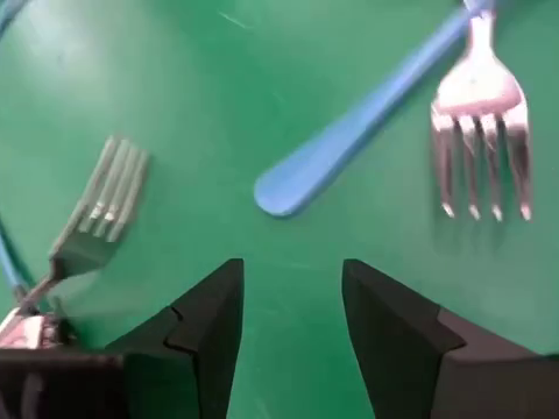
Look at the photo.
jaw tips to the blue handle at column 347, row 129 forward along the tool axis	0.053 metres.
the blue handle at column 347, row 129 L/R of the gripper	Right.
